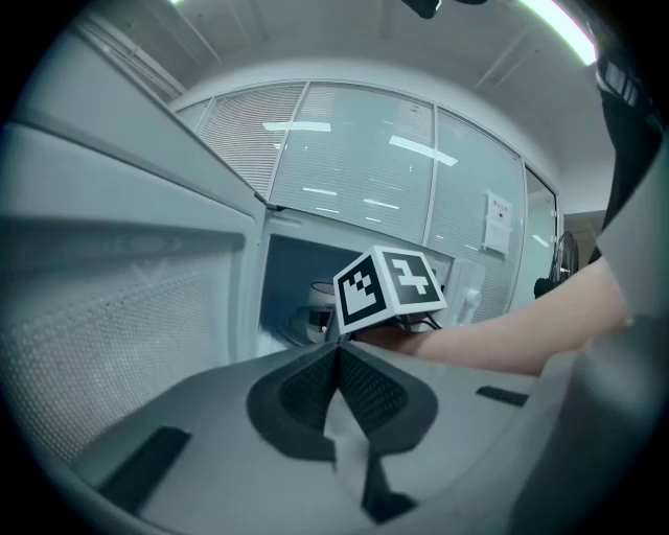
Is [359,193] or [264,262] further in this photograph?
[359,193]

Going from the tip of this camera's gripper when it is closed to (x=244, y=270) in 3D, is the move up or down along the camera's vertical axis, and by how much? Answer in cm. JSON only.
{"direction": "up", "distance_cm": 5.0}

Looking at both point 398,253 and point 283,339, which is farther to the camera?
point 283,339

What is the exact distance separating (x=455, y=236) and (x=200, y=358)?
1300mm

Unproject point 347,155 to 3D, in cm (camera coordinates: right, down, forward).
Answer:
(7.9, -74.9, 92.5)

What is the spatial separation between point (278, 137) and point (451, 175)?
1.295 metres

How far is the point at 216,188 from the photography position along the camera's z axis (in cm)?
6.7

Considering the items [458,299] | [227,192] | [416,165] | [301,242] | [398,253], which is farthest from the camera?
[416,165]

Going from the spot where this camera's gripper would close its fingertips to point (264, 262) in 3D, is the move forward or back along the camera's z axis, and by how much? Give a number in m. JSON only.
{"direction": "forward", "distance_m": 0.064}

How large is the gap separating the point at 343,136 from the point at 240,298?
123.1cm

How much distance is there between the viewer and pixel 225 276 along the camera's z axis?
11.3cm

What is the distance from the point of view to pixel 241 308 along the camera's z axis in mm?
136

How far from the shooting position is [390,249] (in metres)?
0.141

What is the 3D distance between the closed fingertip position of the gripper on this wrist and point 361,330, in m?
0.030

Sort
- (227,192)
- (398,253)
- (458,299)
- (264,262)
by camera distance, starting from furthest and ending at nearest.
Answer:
(458,299)
(264,262)
(398,253)
(227,192)

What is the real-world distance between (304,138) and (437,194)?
1010 mm

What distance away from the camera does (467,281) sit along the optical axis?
250mm

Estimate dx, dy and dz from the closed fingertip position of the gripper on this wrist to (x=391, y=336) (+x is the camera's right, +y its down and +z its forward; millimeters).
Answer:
(43, 12, 24)

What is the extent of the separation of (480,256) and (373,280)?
4.415ft

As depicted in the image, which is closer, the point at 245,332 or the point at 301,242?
the point at 245,332

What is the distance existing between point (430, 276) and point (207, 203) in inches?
6.95

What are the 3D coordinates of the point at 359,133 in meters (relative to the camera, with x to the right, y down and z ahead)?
(0.164, -0.939, 0.905)

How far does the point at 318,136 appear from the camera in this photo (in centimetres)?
92.3

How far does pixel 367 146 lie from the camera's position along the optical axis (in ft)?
2.994

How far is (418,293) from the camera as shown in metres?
0.122

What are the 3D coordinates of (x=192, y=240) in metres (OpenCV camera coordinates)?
(-0.076, -0.014, 0.066)

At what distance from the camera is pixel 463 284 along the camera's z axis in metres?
0.250
